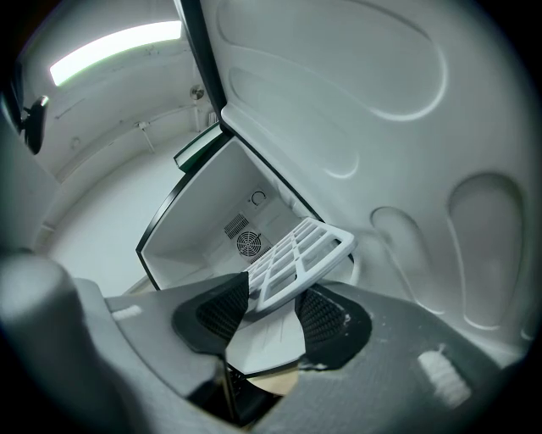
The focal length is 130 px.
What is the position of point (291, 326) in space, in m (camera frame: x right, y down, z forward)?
(0.055, 0.317, 0.287)

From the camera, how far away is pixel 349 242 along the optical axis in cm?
8.4

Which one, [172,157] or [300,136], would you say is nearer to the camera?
[300,136]

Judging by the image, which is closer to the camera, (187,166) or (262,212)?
(187,166)

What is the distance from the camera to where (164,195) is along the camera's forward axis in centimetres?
110.6

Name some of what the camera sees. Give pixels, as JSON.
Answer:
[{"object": "shelf", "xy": [295, 258]}]

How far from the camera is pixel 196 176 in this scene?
213mm

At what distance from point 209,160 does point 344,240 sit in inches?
9.38

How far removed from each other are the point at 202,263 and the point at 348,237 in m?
0.45

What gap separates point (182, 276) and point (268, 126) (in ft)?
1.32

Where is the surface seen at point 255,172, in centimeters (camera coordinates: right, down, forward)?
(-4.5, -11.0, 33.0)

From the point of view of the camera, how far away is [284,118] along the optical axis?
0.08 metres

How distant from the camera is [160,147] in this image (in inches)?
50.46

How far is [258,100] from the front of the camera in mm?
84

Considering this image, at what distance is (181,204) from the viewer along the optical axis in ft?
0.77

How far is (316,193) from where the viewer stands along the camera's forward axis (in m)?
0.10

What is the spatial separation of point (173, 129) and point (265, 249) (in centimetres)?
203.1

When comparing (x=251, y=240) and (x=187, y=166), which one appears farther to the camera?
(x=251, y=240)
